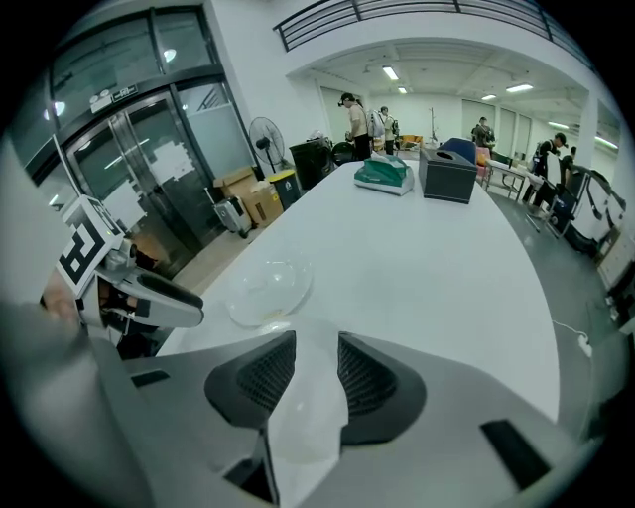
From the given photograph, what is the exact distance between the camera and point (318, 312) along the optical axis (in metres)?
0.183

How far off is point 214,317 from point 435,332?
31.0cm

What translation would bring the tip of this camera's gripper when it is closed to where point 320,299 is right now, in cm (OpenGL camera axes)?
(1.2, 0.0, -8.9)

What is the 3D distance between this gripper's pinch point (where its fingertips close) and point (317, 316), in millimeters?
75

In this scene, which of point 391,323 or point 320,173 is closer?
point 391,323

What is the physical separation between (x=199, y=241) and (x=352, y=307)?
103.70 inches

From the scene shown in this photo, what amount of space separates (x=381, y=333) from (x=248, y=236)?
2066 millimetres

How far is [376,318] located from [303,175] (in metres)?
2.846

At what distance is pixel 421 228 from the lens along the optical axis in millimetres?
244

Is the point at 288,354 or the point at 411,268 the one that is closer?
the point at 288,354

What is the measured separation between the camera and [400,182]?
322 mm

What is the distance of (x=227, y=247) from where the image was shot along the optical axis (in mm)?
1860

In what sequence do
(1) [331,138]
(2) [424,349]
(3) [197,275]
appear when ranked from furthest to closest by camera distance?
1. (1) [331,138]
2. (3) [197,275]
3. (2) [424,349]

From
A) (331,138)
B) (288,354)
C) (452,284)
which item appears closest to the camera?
(288,354)

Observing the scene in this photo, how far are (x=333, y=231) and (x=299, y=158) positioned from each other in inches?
103.43

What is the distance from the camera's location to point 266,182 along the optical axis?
73.73 inches

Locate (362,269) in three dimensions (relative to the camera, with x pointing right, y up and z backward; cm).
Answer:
(6.7, -1.5, -21.4)

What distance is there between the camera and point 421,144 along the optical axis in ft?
12.833

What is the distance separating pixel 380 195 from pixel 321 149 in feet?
8.363

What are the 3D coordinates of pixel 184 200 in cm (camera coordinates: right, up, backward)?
(-191.8, 84.1, -165.2)

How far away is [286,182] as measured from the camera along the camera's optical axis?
1975mm

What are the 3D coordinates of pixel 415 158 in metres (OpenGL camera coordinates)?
(2.541, 2.617, -3.029)

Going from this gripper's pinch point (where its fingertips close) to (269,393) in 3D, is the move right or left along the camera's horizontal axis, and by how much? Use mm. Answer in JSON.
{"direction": "left", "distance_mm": 22}

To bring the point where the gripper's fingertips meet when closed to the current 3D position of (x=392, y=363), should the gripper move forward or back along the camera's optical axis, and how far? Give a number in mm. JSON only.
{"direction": "back", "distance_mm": 46}

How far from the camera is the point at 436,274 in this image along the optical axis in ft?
0.575

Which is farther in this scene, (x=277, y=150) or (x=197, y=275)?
(x=277, y=150)

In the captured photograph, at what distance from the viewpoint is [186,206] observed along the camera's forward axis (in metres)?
1.700
